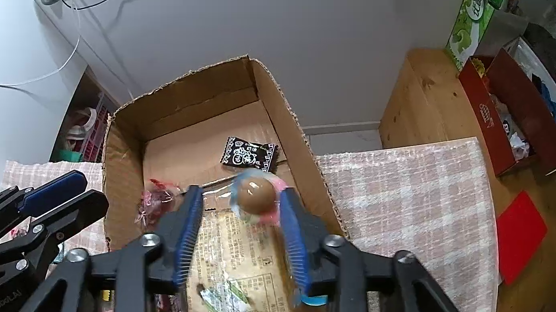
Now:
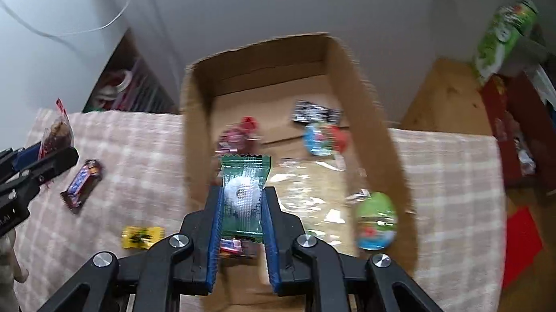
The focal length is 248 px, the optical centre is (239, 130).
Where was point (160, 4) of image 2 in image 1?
[112, 38]
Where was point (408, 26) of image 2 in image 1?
[370, 21]
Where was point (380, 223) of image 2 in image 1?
hidden
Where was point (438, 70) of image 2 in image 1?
[411, 62]
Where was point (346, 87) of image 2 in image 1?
[278, 116]
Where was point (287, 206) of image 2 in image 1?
[208, 264]
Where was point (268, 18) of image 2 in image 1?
[219, 37]
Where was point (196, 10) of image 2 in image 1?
[147, 40]
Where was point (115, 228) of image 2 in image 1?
hidden
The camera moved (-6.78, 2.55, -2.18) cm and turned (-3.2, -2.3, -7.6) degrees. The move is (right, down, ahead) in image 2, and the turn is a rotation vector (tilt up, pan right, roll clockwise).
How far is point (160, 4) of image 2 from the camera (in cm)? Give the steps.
In image 1: (112, 38)
Lens distortion: too large to triangulate
Depth by eye ≈ 60.9 cm
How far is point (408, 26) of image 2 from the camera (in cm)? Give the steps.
In image 1: (370, 21)
Lens distortion: too large to triangulate
Depth by eye ≈ 50.0 cm
